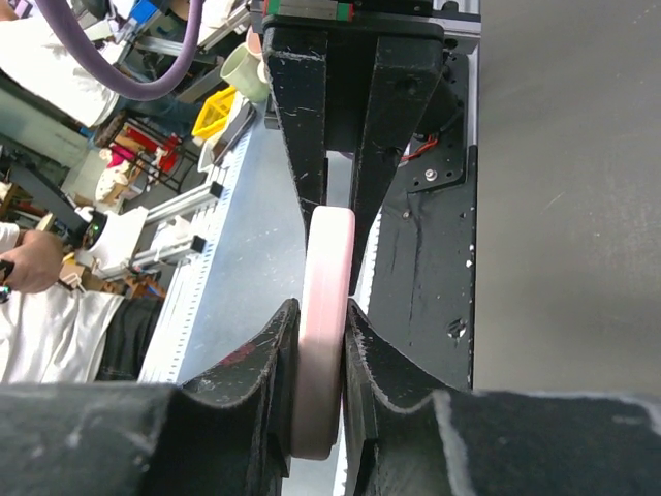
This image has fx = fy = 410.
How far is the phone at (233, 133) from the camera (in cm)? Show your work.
True span ≈ 14.7 cm
Endpoints: (213, 163), (253, 106)
Apparent span = √((253 - 213)² + (163 - 106)²) = 70 px
Depth = focal length × true span / apparent span = 410 × 14.7 / 70 = 86.1 cm
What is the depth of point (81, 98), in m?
2.473
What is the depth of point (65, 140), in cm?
389.2
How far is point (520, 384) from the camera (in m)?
0.319
